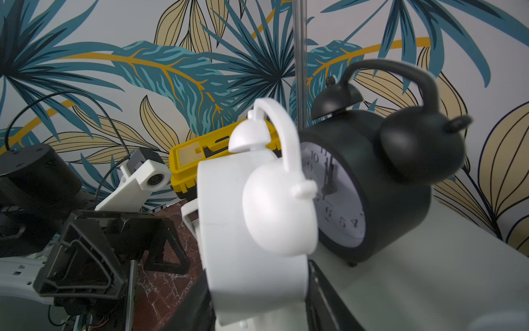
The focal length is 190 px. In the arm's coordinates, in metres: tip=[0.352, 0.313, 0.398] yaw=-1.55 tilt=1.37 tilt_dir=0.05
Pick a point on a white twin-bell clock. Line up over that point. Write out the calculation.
White twin-bell clock: pixel (251, 243)
Going straight down, the gripper lands at: (261, 269)
Gap right in the image ≈ 0.000 m
Gap up in the image ≈ -0.003 m
Image right, in the arm's axes = (cos(yaw), sin(yaw)) = (cos(-1.55), sin(-1.55)) = (0.021, -1.000)
Image up, in the arm's axes = (-sin(yaw), cos(yaw)) = (1.000, 0.021)
Move = gap right × image right + gap up × image up = 0.000 × (0.021, -1.000) + (-0.003) × (1.000, 0.021) = (-0.003, 0.000) m
New position = tip + move = (0.352, 0.313) + (-0.003, 0.000) = (0.349, 0.313) m
Length of the move = √((-0.003)² + 0.000²) = 0.003 m
Lined up to begin with (within 0.02 m)? 0.003 < 0.02, so yes
